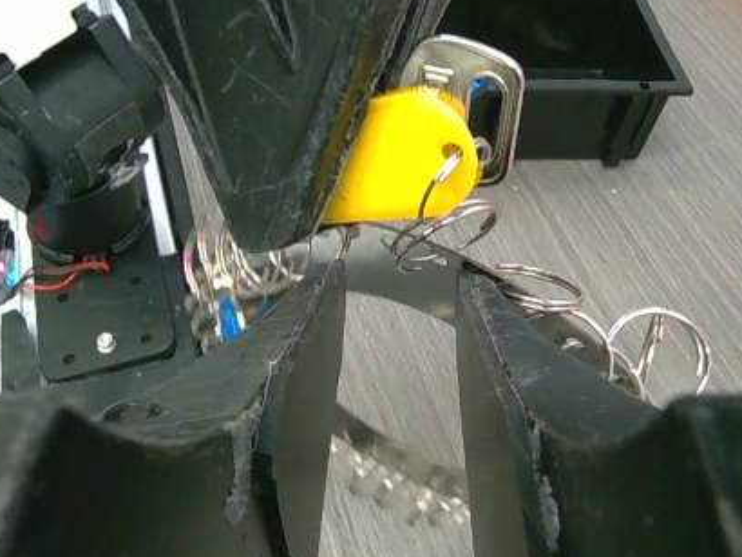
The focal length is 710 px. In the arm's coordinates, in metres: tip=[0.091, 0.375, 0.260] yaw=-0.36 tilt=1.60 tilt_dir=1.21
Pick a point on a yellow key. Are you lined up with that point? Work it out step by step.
Yellow key: pixel (413, 156)
Going straight down, the gripper lands at: (396, 287)
Error right in the picture ≈ 0.000 m
Error up in the picture ≈ -0.002 m
Picture right, in the arm's axes = (cos(yaw), sin(yaw)) = (cos(-0.36), sin(-0.36)) = (0.936, -0.352)
Picture up, in the arm's axes = (-sin(yaw), cos(yaw)) = (0.352, 0.936)
Move = error right * picture right + error up * picture up = 0.000 * (0.936, -0.352) + (-0.002) * (0.352, 0.936) = (-0.001, -0.002) m
Target = tip + move = (0.091, 0.375) + (-0.001, -0.002) = (0.090, 0.373) m
Distance to move = sqrt((-0.001)^2 + (-0.002)^2) = 0.002 m
Lined up (within 0.02 m)? 0.002 < 0.02, so yes
